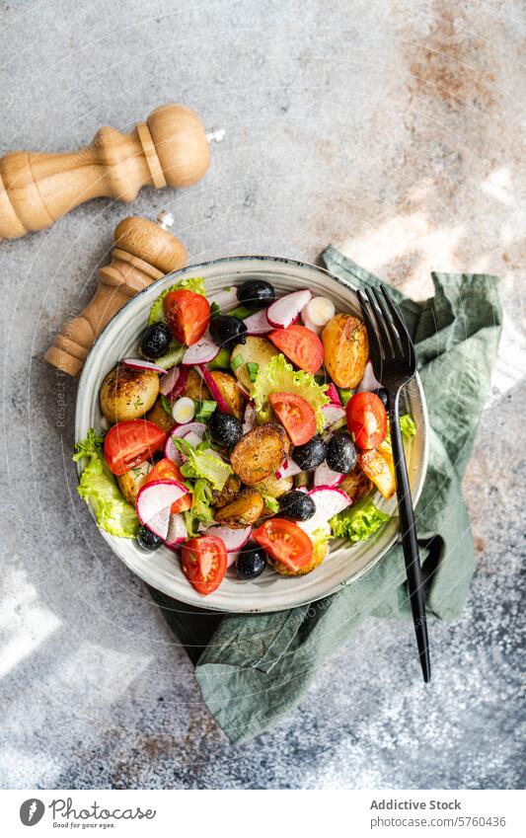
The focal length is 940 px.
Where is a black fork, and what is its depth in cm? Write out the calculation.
Pixel: (394, 376)
Edges: (382, 287), (426, 681)
Span in pixels = √((426 − 382)² + (681 − 287)²) = 396 px
True span ≈ 20.1 cm
Depth = focal length × true span ÷ span in pixels = 940 × 20.1 ÷ 396 = 47.7 cm
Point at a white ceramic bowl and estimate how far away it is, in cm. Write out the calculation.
Pixel: (267, 582)
Edges: (190, 266), (300, 603)
Span in pixels = √((300 − 190)² + (603 − 266)²) = 354 px
True span ≈ 18.1 cm
Depth = focal length × true span ÷ span in pixels = 940 × 18.1 ÷ 354 = 48.1 cm
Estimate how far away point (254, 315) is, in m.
0.482
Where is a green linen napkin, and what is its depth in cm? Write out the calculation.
Pixel: (310, 634)
Edges: (235, 740), (495, 278)
Span in pixels = √((495 − 235)² + (740 − 278)²) = 530 px
True span ≈ 28.9 cm
Depth = focal length × true span ÷ span in pixels = 940 × 28.9 ÷ 530 = 51.3 cm
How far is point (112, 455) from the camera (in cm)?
46.5
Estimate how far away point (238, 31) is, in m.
0.522
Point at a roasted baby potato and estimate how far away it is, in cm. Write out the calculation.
Pixel: (345, 349)
Edges: (343, 314), (347, 387)
Span in pixels = √((347 − 343)² + (387 − 314)²) = 73 px
True span ≈ 3.7 cm
Depth = focal length × true span ÷ span in pixels = 940 × 3.7 ÷ 73 = 47.6 cm
